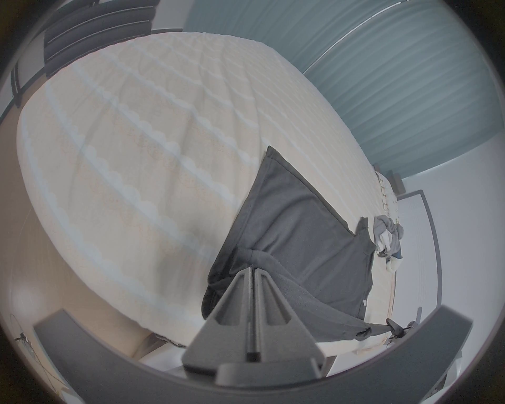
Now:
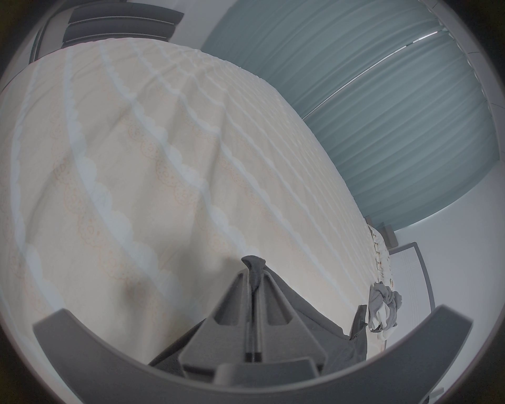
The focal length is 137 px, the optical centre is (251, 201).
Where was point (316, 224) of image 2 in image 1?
[320, 154]
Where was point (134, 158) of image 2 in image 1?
[224, 117]
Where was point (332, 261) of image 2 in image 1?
[334, 180]
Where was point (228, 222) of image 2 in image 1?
[272, 145]
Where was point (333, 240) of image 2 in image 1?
[334, 167]
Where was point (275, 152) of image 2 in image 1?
[286, 108]
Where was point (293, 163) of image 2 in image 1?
[299, 115]
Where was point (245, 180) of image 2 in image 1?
[273, 126]
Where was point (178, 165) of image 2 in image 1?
[243, 119]
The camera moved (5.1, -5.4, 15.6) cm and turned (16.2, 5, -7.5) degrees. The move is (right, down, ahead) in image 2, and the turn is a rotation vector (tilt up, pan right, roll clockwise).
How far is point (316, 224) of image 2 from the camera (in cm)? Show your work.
In image 1: (320, 154)
Lens distortion: too large to triangulate
Estimated depth ≈ 27.7 cm
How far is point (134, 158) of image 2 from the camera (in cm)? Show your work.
In image 1: (224, 117)
Lens distortion: too large to triangulate
Estimated depth ≈ 9.7 cm
